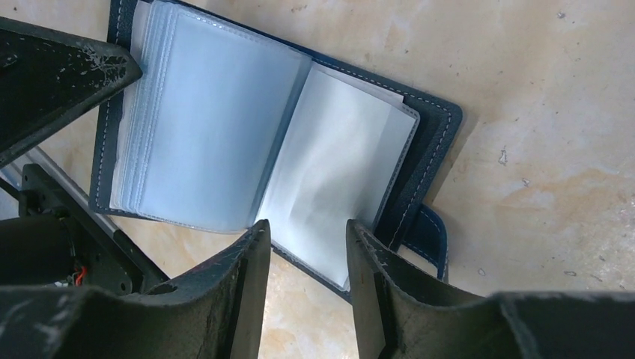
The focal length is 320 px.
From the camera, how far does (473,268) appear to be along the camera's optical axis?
13.1 cm

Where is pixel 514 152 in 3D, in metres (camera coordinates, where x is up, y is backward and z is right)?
(0.011, -0.118, 0.072)

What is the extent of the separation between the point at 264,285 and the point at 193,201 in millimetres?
60

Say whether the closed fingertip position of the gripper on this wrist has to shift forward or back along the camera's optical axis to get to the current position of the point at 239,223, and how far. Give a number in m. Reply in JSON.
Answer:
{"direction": "forward", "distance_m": 0.021}

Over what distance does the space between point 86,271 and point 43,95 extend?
228 millimetres

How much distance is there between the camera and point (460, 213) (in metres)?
0.131

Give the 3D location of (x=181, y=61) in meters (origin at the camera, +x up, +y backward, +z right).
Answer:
(0.048, -0.129, -0.054)

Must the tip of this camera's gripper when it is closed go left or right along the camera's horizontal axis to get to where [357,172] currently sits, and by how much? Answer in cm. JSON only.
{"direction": "right", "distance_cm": 2.1}

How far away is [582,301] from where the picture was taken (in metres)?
0.033

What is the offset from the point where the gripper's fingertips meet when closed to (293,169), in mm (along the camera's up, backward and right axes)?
(27, -11, -8)

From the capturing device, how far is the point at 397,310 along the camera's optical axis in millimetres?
61

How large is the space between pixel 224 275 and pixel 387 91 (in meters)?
0.096

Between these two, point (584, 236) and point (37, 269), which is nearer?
point (584, 236)

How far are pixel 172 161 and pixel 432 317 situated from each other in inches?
5.16

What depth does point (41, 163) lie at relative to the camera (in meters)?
0.320

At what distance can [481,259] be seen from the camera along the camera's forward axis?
12.9cm

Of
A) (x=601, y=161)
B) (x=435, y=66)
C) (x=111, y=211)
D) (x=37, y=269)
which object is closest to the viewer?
(x=601, y=161)

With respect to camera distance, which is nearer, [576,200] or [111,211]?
[576,200]

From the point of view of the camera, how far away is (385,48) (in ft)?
0.450

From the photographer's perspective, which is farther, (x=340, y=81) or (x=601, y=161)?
(x=340, y=81)

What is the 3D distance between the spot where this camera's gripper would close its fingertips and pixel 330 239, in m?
0.014

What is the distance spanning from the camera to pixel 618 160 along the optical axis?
0.104m

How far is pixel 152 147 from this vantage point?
0.140 meters

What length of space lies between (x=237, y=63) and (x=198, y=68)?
0.016 meters

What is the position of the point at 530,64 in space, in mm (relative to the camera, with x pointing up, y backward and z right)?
(41, -112, 75)

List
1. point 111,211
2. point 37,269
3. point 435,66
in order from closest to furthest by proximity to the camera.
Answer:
point 435,66 → point 111,211 → point 37,269

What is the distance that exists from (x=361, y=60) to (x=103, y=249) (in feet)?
0.828
